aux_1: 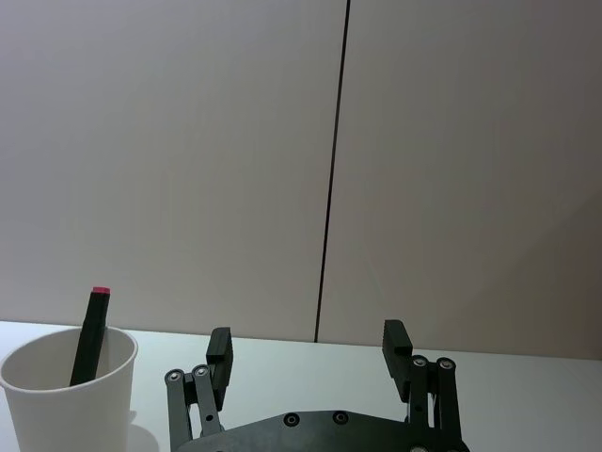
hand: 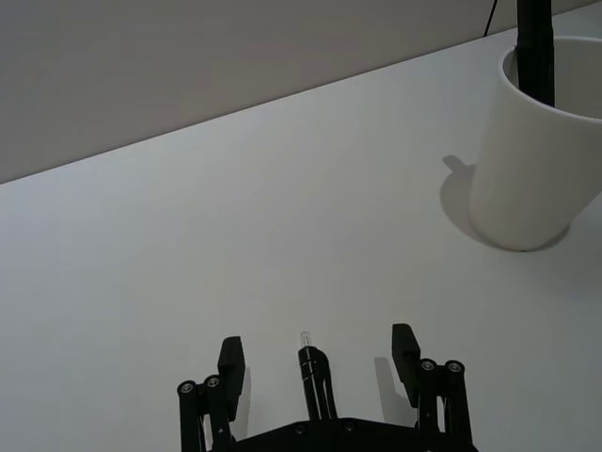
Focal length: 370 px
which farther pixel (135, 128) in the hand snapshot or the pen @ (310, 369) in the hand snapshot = pixel (135, 128) in the hand snapshot
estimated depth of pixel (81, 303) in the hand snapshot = 23.1 cm
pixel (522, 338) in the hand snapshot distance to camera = 21.5 cm
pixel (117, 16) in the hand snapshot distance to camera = 27.2 cm
